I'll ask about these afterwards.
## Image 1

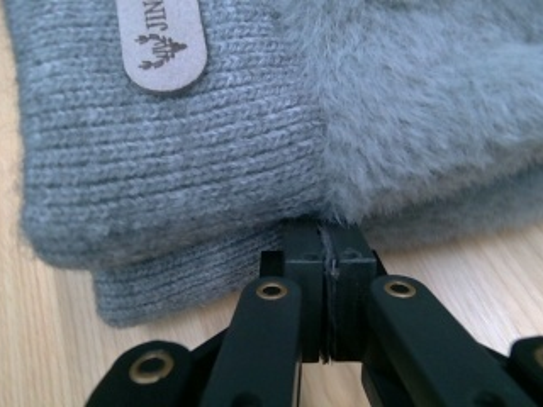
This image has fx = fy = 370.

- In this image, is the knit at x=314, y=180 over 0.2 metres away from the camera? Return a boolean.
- False
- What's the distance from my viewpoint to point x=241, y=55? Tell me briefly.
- Point x=241, y=55 sits about 0.086 metres away.
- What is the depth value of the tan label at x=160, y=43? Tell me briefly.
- Around 0.082 metres.
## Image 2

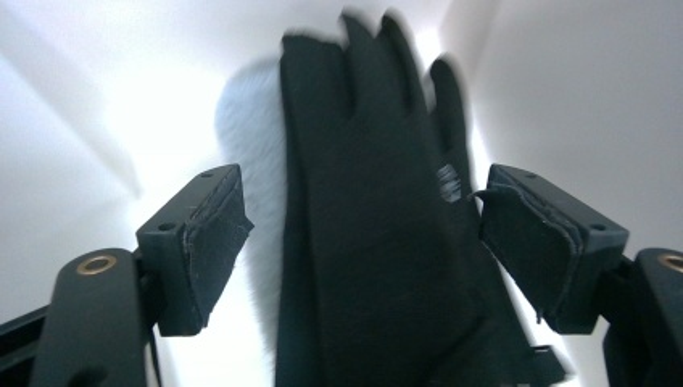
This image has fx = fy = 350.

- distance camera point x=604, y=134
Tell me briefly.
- Estimated at 0.211 metres.
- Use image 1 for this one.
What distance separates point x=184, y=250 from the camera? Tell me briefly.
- About 0.092 metres.
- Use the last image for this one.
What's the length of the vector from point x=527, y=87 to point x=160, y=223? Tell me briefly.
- Somewhere around 0.227 metres.
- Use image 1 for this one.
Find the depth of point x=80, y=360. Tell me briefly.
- Its depth is about 0.116 metres.
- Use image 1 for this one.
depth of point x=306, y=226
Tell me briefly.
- 0.093 metres from the camera.
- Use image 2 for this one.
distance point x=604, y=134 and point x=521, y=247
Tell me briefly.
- Approximately 0.174 metres.
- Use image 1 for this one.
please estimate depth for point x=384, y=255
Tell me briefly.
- The camera is 0.105 metres from point x=384, y=255.
